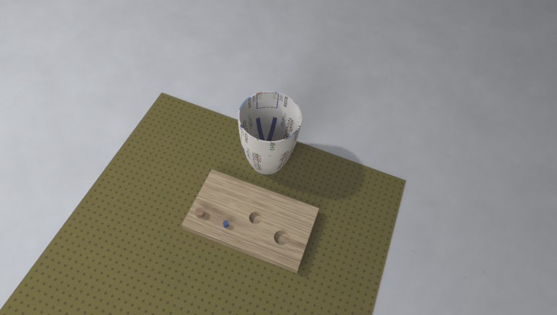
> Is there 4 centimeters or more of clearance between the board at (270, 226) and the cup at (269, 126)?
nope
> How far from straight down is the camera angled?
32°
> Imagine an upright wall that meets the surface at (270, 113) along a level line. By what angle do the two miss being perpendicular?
85°
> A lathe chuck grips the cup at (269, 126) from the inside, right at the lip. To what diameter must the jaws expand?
7 centimeters
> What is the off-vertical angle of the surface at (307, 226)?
90°
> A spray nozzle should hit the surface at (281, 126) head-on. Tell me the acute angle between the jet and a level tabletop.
9°
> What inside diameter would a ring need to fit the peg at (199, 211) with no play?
1 centimeter
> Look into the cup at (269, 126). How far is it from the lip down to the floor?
10 centimeters
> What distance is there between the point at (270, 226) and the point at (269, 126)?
14 centimeters
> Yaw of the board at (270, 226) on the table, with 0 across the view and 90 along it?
20°
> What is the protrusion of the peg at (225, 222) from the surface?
1 centimeter
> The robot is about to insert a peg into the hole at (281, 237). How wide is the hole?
2 centimeters
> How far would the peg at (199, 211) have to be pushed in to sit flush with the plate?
1 centimeter
